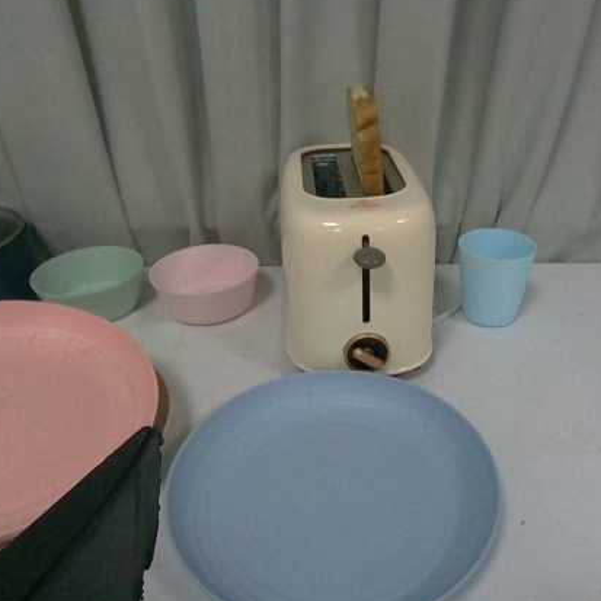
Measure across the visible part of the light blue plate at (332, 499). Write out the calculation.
Real span ≈ 21.7 cm
Opposite edges: (168, 503), (498, 503)
Span in pixels = 498 - 168 = 330 px
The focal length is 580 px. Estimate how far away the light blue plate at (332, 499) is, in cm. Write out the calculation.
Distance from the camera = focal length · real span / span in pixels = 580 · 21.7 / 330 = 38.1 cm
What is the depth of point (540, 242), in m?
0.69
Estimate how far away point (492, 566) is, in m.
0.36
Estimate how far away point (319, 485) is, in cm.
41.6
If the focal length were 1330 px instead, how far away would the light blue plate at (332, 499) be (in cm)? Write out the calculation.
Distance from the camera = focal length · real span / span in pixels = 1330 · 21.7 / 330 = 87.5 cm
